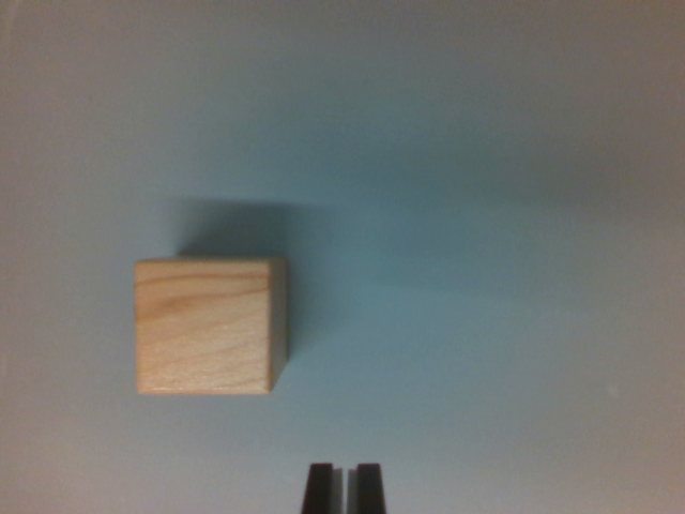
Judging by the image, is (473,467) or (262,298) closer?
(262,298)

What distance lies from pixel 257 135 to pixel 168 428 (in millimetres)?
119

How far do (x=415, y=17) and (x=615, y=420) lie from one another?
0.563 ft

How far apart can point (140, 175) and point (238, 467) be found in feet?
0.393

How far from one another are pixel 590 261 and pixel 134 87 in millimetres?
186

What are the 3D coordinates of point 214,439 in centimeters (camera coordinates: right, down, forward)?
(-5.2, 6.9, 25.7)

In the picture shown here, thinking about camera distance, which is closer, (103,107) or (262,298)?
(262,298)

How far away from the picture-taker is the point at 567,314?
25.2 cm

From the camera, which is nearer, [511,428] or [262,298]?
[262,298]

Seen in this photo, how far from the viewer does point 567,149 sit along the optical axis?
0.819ft

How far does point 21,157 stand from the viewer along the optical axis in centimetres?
25.3

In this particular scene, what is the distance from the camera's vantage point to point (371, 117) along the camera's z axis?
0.250m

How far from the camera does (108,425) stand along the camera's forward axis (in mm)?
258

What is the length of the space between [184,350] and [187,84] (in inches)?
4.10

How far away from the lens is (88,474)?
10.19 inches

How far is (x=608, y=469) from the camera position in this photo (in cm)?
25.5

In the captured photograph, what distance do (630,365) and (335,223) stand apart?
0.126 meters

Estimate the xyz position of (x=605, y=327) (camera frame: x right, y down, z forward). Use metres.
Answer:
(0.099, 0.024, 0.252)

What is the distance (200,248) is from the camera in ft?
0.833

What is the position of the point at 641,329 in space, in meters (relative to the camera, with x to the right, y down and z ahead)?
(0.113, 0.025, 0.252)

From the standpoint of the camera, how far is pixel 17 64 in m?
0.252
